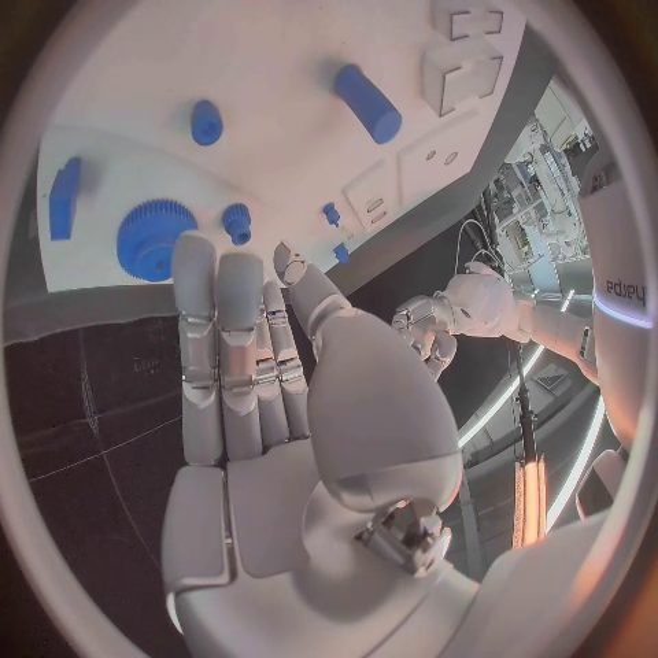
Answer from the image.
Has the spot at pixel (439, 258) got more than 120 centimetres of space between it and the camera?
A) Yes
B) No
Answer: B)
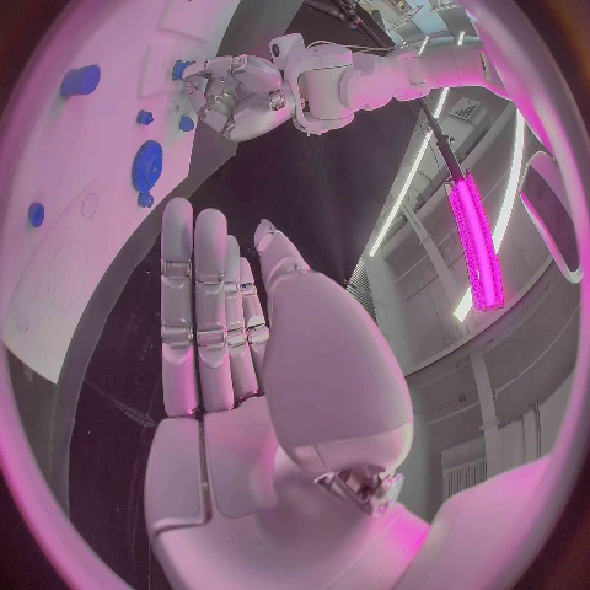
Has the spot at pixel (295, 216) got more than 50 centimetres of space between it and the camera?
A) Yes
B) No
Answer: A)
